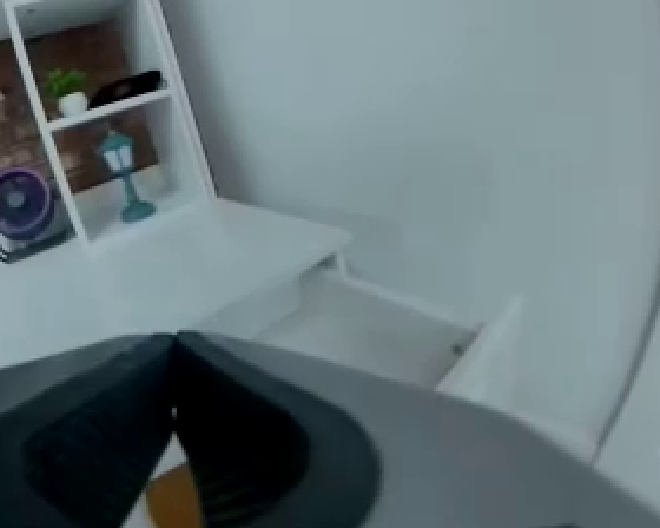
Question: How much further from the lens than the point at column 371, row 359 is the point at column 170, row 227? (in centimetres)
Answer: 13.9

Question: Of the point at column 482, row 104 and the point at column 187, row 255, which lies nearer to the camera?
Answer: point at column 482, row 104

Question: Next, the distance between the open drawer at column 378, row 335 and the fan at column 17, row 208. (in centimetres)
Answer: 69.0

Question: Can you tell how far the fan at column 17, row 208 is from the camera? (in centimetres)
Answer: 52.6

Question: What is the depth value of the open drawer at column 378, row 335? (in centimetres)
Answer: 48.2

